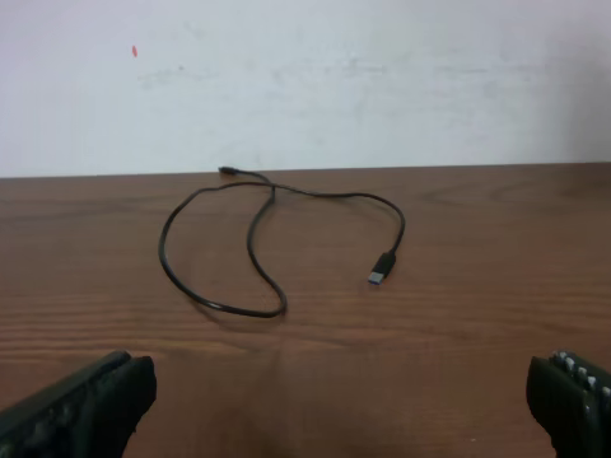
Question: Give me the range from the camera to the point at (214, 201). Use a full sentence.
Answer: The distance between the lens and the point at (214, 201) is 540 mm.

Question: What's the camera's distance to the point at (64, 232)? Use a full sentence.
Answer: From the lens, the point at (64, 232) is about 487 mm away.

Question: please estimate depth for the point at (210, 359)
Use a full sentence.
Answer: The point at (210, 359) lies at roughly 317 mm from the camera.

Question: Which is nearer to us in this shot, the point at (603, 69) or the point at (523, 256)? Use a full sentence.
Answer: Between the point at (603, 69) and the point at (523, 256), the lens is nearest to the point at (523, 256).

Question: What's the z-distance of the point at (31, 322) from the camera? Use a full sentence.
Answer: From where the picture was taken, the point at (31, 322) is about 362 mm away.

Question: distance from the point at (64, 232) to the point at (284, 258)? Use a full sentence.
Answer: A string stretched from the point at (64, 232) to the point at (284, 258) would measure 257 mm.

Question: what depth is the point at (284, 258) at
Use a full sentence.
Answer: Looking through the camera, the point at (284, 258) is about 425 mm away.

